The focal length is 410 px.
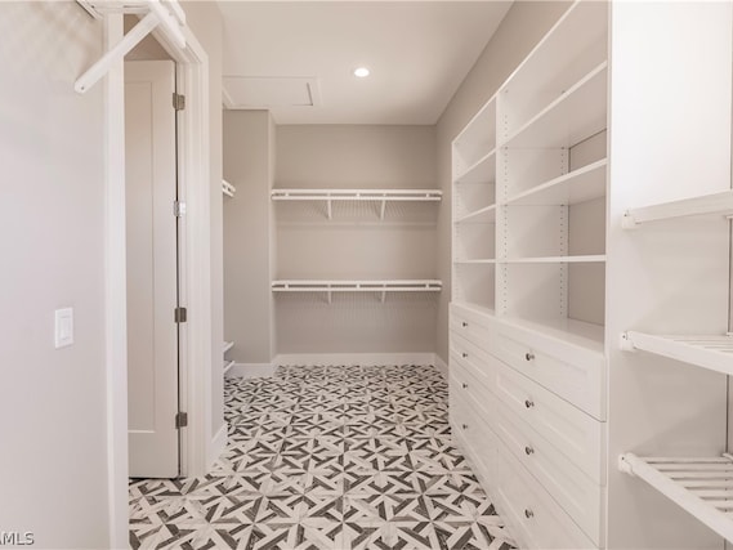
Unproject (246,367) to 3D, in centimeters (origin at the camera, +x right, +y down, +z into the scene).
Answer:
(-126, 97, 431)

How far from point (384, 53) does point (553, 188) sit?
211cm

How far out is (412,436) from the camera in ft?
9.37

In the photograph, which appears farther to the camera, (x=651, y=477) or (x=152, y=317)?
(x=152, y=317)

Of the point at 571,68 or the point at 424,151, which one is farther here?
the point at 424,151

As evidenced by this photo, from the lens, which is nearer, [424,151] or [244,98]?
[244,98]

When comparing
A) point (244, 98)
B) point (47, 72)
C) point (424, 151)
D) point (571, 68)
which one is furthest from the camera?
point (424, 151)

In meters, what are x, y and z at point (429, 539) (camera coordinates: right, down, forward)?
(0.27, 1.14, 1.80)

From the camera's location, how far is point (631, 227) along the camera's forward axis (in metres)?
1.14

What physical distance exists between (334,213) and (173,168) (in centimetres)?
259

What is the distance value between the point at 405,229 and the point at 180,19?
12.3ft

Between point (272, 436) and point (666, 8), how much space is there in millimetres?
2895

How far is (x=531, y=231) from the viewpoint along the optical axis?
202 centimetres

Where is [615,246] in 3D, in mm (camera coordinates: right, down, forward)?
(677, -77, 1153)

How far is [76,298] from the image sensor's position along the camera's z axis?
1.14 metres

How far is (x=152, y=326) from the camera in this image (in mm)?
2220

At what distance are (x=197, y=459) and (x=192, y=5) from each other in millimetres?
2468

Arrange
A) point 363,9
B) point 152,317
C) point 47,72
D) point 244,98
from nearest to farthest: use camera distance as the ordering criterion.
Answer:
point 47,72, point 152,317, point 363,9, point 244,98

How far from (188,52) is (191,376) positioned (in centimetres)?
172

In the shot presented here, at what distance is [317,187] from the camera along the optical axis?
15.5ft

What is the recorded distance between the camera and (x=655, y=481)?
3.39 ft

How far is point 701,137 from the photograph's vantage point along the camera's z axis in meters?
1.17

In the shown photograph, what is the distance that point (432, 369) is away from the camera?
15.2 ft
